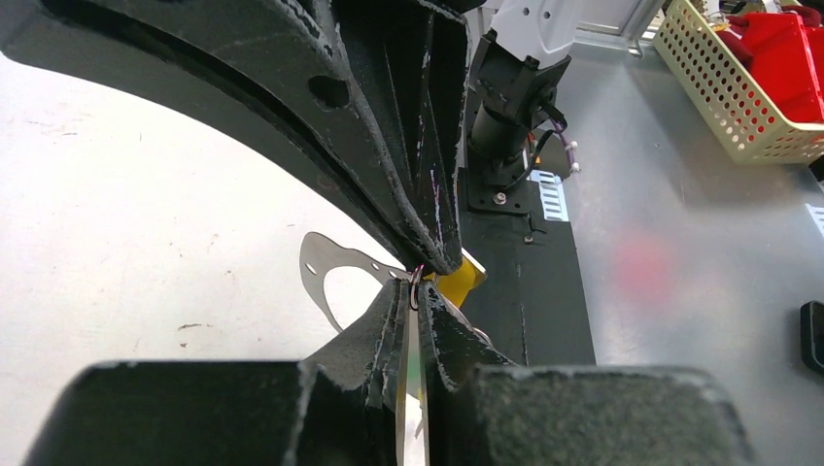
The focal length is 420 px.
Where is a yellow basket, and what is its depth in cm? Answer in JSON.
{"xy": [762, 138], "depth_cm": 52.6}
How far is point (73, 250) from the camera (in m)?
0.373
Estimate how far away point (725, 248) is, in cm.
48.7
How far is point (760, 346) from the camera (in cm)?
42.0
